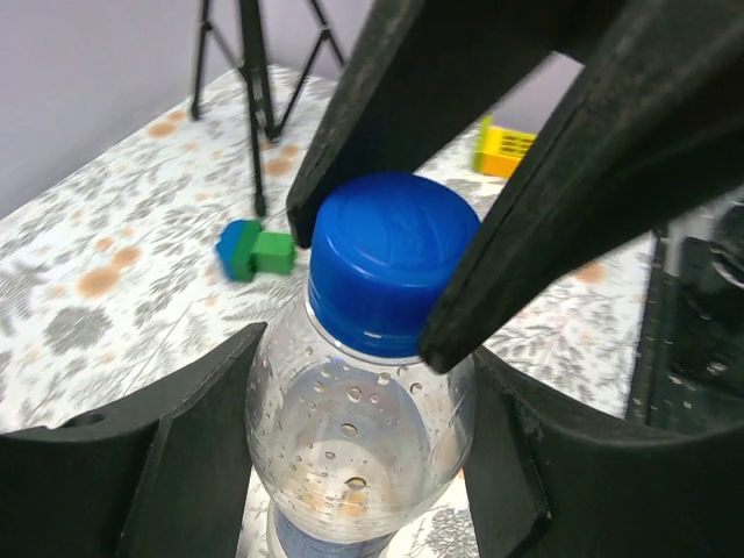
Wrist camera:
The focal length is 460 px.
**Question:** If y grows downward from the top of the photo, does the bottle near <360, 435> have a smaller y than the blue cap near <393, 233>?
**Answer:** no

**Question:** If a level laser beam moves upward across the image from its bottom, which of the bottle near <360, 435> or the blue cap near <393, 233> does it cross first?
**Answer:** the bottle

